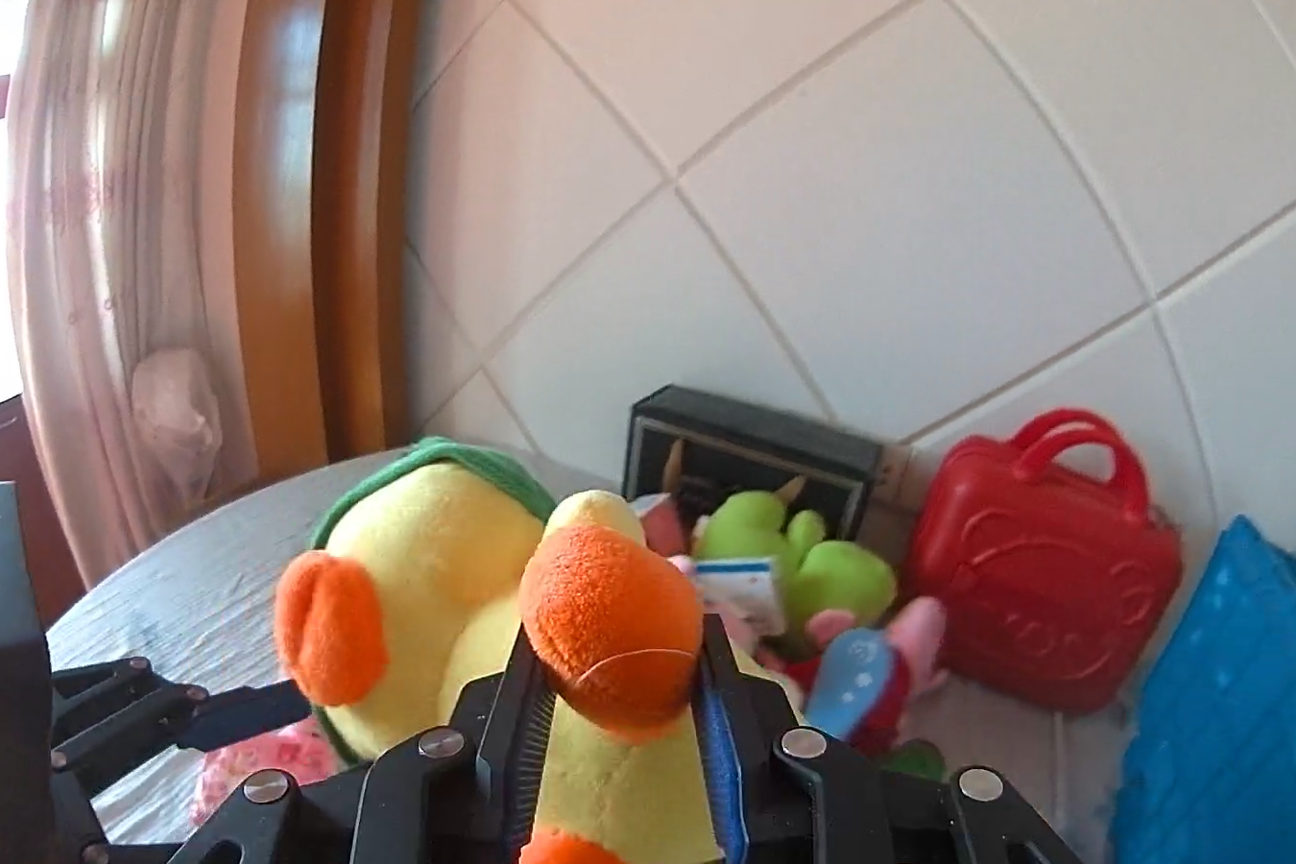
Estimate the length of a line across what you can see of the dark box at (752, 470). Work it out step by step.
True span ≈ 26.6 cm
Opposite edges: (629, 440), (868, 500)
Span in the image = sqrt((868 - 629)^2 + (500 - 440)^2) = 246 px
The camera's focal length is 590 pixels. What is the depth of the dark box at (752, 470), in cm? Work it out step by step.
Depth = focal length * true span / span in the image = 590 * 26.6 / 246 = 63.8 cm
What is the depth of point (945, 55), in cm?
44.4
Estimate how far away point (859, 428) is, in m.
0.660
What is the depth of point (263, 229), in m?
0.823
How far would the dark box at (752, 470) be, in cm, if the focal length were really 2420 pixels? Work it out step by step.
Depth = focal length * true span / span in the image = 2420 * 26.6 / 246 = 261.7 cm
